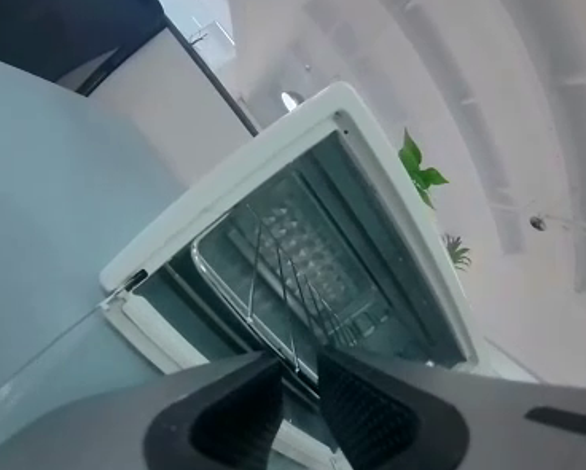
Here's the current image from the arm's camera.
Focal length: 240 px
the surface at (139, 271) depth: 16.9 cm
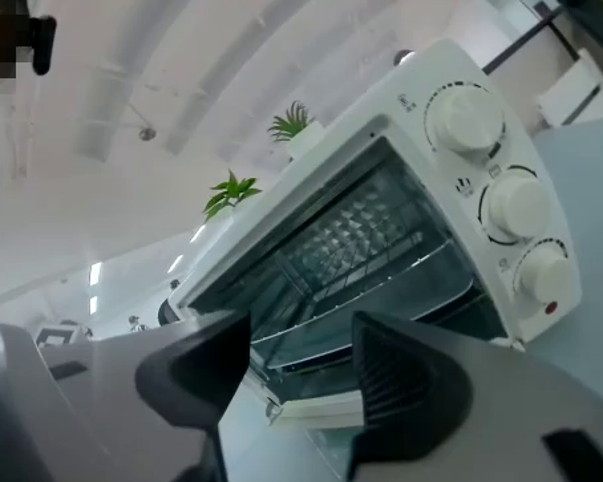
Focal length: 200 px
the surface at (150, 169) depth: 272.5 cm
